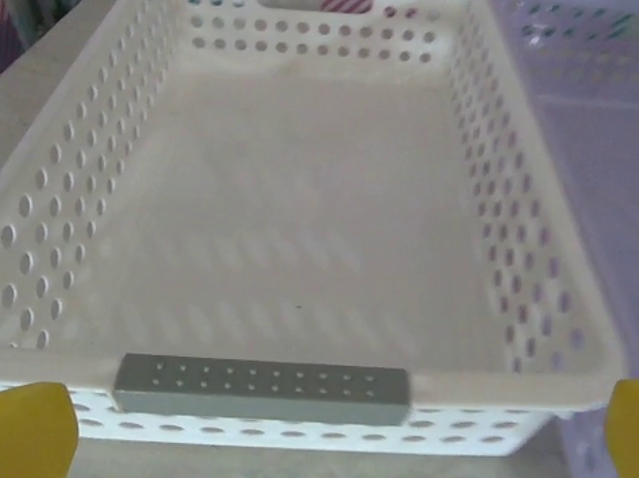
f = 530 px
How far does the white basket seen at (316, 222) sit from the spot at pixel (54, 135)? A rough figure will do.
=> Going straight from the spot at pixel (54, 135) to the white basket seen at (316, 222) covers 5 inches.
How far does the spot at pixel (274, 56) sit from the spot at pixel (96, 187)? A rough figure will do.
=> Going straight from the spot at pixel (96, 187) to the spot at pixel (274, 56) covers 7 inches.
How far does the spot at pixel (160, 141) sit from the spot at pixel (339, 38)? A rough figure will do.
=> Going straight from the spot at pixel (339, 38) to the spot at pixel (160, 141) covers 6 inches.
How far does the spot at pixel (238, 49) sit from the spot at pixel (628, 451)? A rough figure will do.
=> Going straight from the spot at pixel (628, 451) to the spot at pixel (238, 49) covers 14 inches.
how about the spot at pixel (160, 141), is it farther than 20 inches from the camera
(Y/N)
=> N
